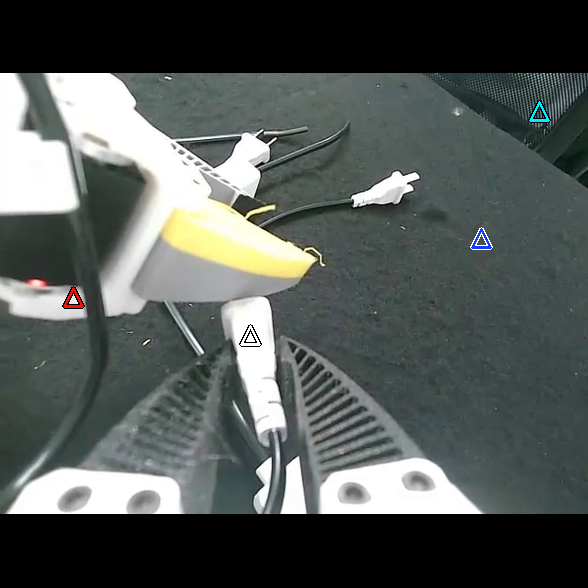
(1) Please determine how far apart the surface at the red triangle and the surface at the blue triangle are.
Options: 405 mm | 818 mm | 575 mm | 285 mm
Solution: 285 mm
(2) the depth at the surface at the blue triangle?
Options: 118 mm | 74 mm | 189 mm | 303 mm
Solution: 303 mm
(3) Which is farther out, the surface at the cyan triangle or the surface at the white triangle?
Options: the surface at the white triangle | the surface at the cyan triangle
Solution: the surface at the cyan triangle
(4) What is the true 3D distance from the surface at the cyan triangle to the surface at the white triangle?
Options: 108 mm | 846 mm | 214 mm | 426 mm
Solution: 846 mm
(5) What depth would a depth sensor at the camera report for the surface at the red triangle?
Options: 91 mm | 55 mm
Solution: 91 mm
